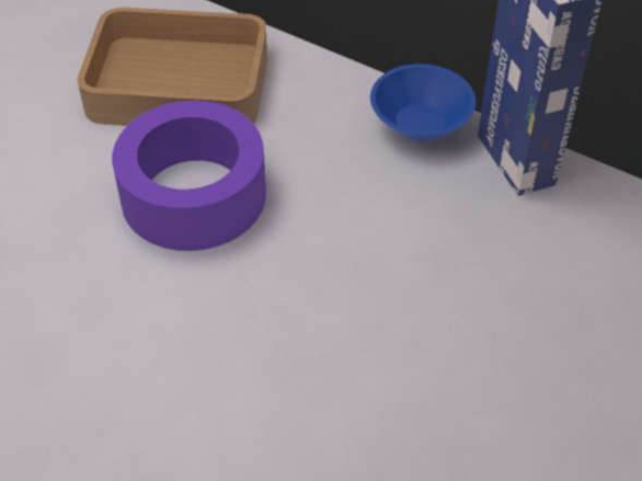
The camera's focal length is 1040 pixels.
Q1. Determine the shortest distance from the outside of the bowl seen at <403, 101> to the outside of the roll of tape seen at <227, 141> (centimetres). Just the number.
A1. 9.8

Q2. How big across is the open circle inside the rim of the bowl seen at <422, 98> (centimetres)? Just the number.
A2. 7.7

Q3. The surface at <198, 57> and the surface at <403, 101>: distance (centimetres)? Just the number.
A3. 18.7

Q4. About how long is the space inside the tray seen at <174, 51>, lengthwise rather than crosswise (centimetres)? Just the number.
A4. 13.4

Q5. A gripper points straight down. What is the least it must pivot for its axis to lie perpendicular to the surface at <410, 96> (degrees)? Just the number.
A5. 49

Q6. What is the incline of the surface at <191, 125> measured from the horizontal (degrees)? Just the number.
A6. 90

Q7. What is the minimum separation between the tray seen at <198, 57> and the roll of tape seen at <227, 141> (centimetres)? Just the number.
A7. 1.6

